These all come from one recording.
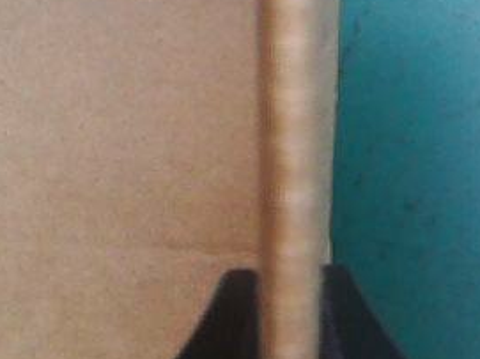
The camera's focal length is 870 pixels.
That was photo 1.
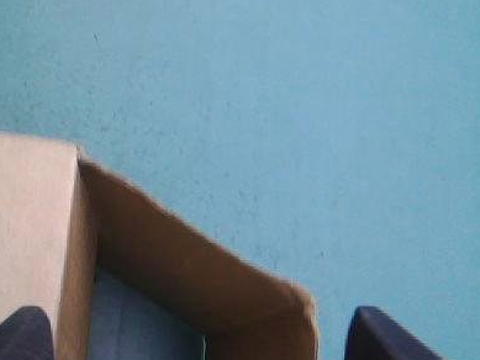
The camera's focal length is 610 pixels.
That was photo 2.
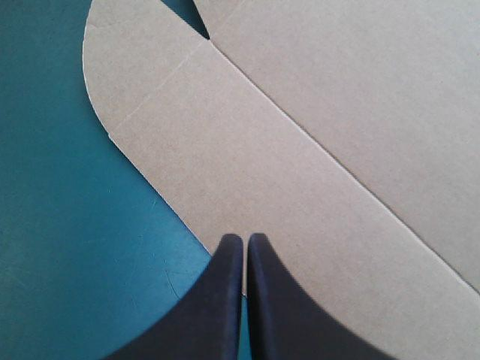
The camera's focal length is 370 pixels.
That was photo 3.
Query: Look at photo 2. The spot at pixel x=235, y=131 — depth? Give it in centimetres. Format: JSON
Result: {"answer_cm": 44}
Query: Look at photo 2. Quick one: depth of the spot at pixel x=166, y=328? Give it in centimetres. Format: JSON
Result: {"answer_cm": 39}
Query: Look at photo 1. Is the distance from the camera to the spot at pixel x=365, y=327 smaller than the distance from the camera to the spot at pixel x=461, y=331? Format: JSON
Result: {"answer": true}
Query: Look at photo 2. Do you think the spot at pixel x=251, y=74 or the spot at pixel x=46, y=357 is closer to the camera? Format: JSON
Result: {"answer": "spot at pixel x=46, y=357"}
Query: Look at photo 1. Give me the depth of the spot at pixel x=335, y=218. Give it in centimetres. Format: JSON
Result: {"answer_cm": 26}
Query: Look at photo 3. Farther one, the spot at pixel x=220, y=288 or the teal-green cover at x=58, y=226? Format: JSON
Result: {"answer": "teal-green cover at x=58, y=226"}
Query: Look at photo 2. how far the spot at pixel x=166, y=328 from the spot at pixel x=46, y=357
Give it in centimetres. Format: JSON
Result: {"answer_cm": 28}
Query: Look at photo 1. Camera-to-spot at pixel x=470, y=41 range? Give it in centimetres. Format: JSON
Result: {"answer_cm": 25}
